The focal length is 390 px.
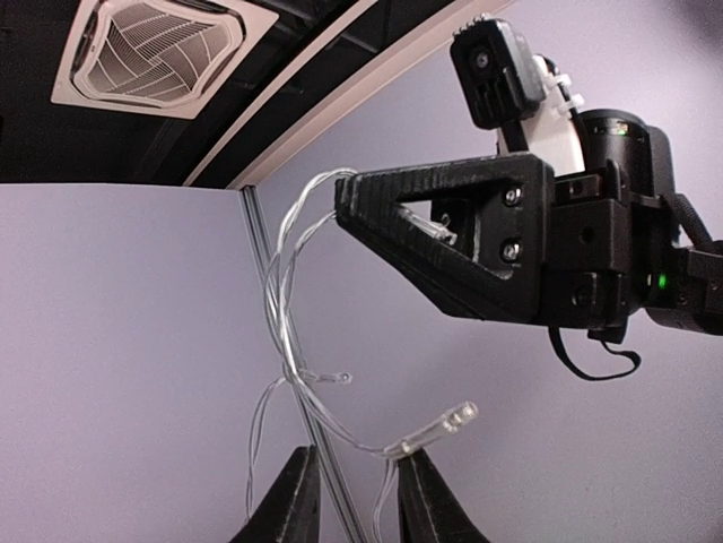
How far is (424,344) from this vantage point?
0.63 m

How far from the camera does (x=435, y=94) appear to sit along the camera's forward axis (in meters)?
0.57

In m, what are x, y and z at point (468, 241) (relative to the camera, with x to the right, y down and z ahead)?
(0.043, -0.010, 0.148)

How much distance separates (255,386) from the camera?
748mm

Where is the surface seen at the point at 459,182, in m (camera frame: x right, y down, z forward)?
(0.035, -0.029, 0.128)

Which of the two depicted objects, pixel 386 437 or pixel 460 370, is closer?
pixel 460 370

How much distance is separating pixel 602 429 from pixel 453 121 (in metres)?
0.51

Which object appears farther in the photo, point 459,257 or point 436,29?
point 436,29

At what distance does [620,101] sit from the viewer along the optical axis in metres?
0.40

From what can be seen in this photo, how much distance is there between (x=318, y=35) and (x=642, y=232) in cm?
196.4

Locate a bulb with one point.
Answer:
[447,425]

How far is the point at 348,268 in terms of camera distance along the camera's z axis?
0.72 m

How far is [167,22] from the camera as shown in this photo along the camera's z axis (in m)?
1.35

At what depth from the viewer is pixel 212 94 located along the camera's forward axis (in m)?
2.00

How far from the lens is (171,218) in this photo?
72.4 cm

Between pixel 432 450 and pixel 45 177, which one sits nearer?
pixel 432 450

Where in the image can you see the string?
(296, 373)

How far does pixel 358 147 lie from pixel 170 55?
152.9 cm

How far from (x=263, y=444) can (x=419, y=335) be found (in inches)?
15.39
